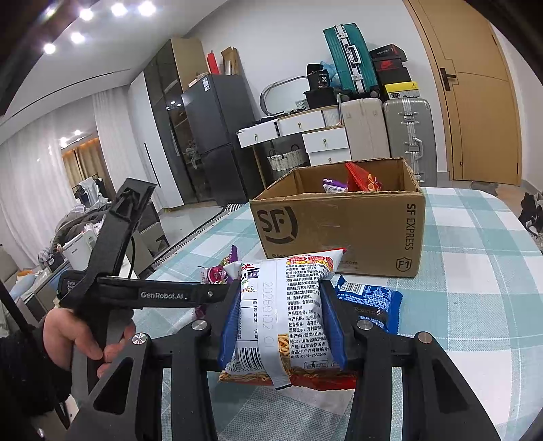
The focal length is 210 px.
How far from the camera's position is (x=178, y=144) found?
258.9 centimetres

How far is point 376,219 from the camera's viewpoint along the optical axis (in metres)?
0.207

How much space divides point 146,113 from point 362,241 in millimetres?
3939

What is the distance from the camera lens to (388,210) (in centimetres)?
19.5

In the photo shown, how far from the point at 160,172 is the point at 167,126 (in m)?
0.904

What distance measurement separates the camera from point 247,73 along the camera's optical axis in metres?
2.015

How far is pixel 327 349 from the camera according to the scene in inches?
3.37

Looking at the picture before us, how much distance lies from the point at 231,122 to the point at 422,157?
1.947 m

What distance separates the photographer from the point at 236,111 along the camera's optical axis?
2061 mm

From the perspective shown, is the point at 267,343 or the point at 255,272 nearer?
the point at 267,343

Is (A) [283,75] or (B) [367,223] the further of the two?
(A) [283,75]

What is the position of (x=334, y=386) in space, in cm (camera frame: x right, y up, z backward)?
(2.7, -8.0, -8.5)

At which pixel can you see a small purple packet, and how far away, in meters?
[334,186], 0.315 meters

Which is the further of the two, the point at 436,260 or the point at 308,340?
the point at 436,260

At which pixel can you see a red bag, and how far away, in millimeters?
(363, 178), 246 millimeters

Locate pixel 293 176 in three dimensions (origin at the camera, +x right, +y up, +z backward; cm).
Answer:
(2.1, 10.5, -37.4)

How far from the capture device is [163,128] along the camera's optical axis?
255.1cm

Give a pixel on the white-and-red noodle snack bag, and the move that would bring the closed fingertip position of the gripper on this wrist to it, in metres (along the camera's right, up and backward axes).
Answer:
(288,305), offset (0.002, 0.001, 0.030)

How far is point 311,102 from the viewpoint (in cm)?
159.6

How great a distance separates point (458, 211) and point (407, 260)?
0.251 metres
